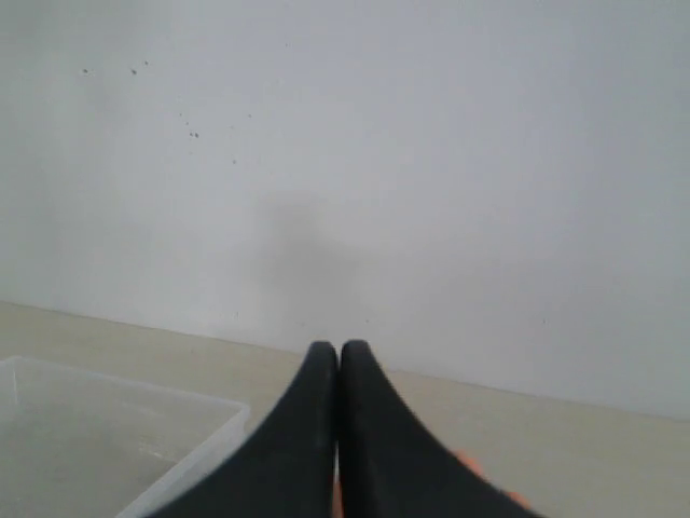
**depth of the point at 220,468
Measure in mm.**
Approximately 70 mm.

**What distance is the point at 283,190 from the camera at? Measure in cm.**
Approximately 75.8 cm.

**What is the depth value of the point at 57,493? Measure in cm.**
Approximately 47.4 cm.

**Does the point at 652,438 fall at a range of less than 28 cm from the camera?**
No.

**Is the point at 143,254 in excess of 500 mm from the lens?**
Yes.

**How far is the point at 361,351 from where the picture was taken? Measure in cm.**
Approximately 11.1 cm.

